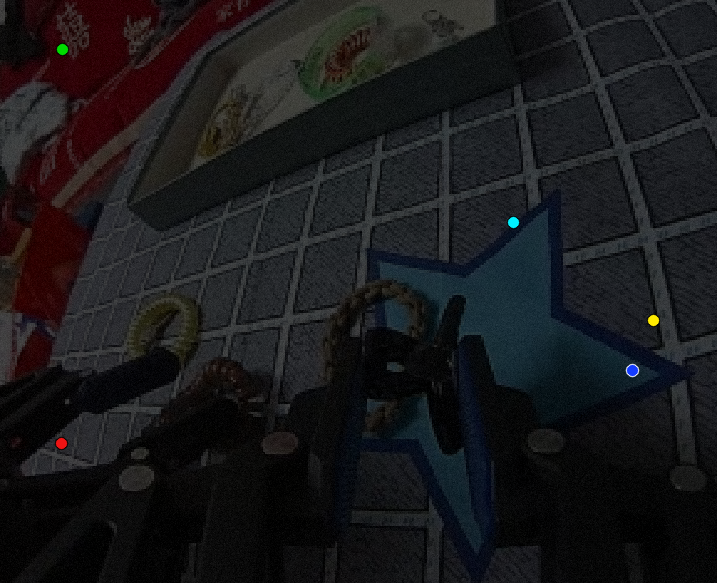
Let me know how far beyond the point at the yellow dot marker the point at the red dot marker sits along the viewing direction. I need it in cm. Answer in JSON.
{"value_cm": 17.3}
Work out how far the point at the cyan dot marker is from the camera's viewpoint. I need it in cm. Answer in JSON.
{"value_cm": 17.7}
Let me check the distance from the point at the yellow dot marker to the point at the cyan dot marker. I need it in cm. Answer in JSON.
{"value_cm": 6.8}
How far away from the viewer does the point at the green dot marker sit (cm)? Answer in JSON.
{"value_cm": 175.7}
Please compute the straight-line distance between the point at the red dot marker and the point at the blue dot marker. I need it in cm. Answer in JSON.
{"value_cm": 36.8}
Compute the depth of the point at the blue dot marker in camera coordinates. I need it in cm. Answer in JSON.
{"value_cm": 12.6}
